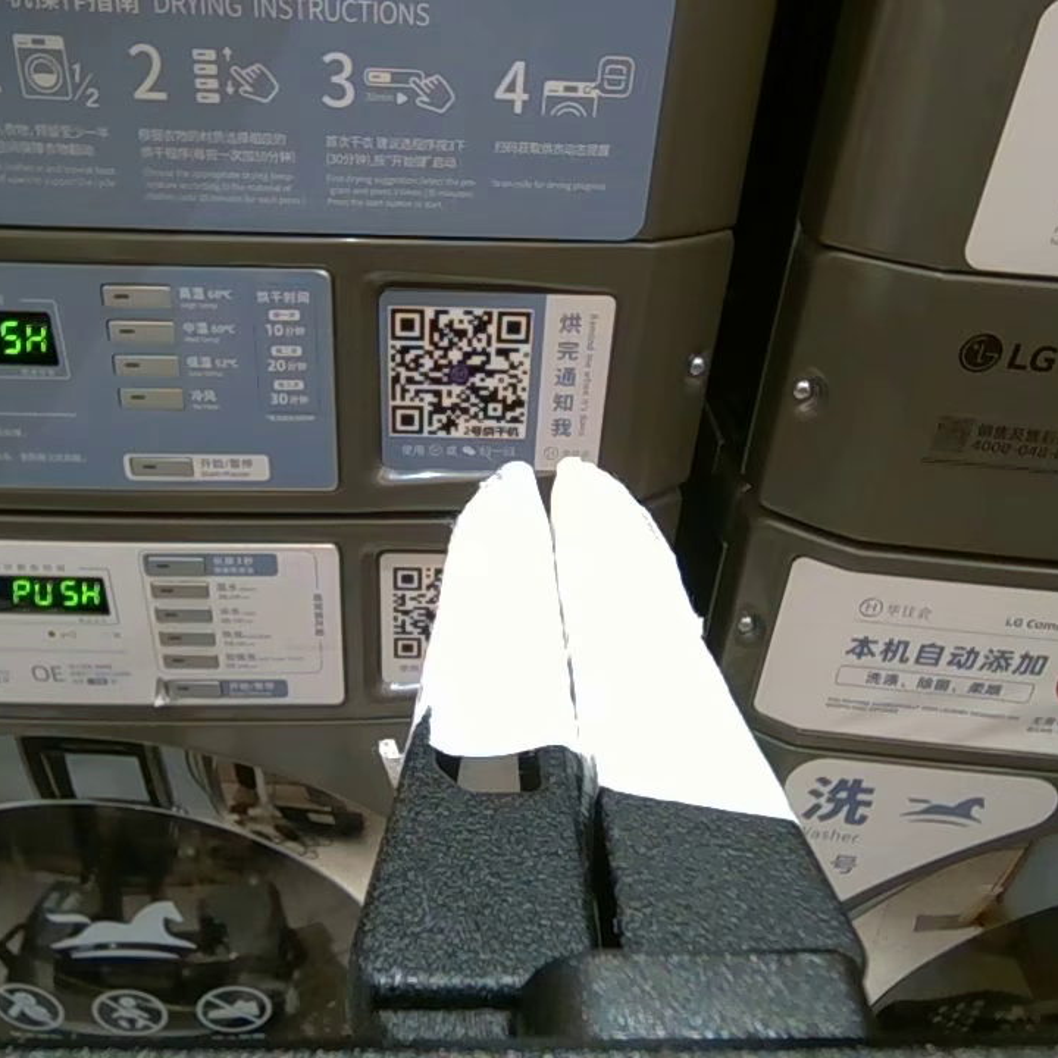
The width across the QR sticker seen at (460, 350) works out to six centimetres.
